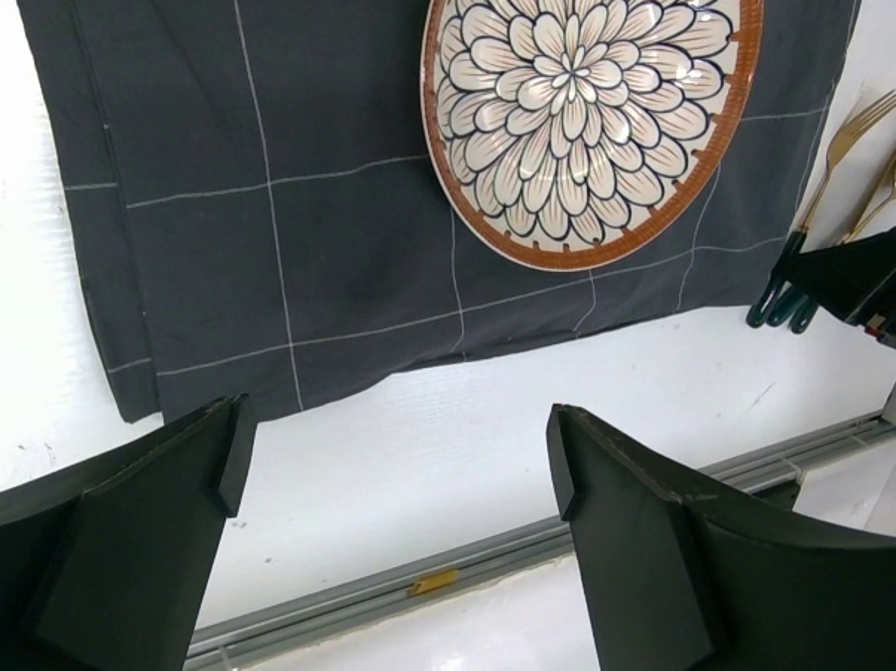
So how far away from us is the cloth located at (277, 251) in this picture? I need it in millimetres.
Approximately 297 mm

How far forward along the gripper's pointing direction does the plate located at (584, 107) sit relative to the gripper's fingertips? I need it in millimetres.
Approximately 233 mm

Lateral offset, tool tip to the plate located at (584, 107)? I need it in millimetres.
Right 97 mm

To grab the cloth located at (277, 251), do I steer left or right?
Left

